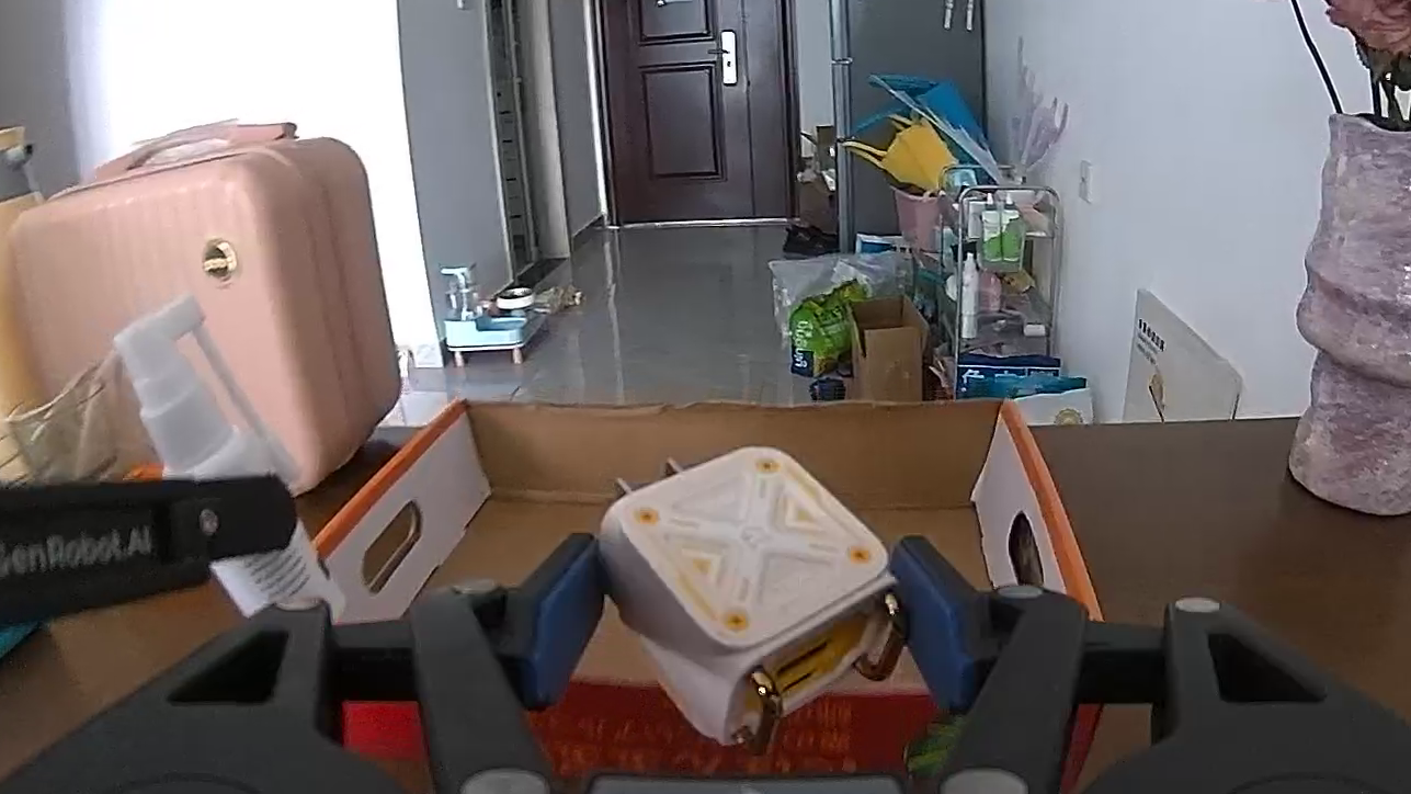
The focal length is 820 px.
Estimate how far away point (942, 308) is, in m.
2.18
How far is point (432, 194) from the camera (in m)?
2.75
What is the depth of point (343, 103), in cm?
246.5
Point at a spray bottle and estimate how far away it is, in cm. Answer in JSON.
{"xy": [188, 427], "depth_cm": 15.7}
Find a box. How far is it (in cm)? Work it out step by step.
Position in the image: (888, 332)
Edges: (852, 349), (926, 349)
Apparent size = 926 - 852 = 74 px
Real size: about 20.7 cm
Depth = focal length * real size / apparent size = 820 * 20.7 / 74 = 229.4 cm
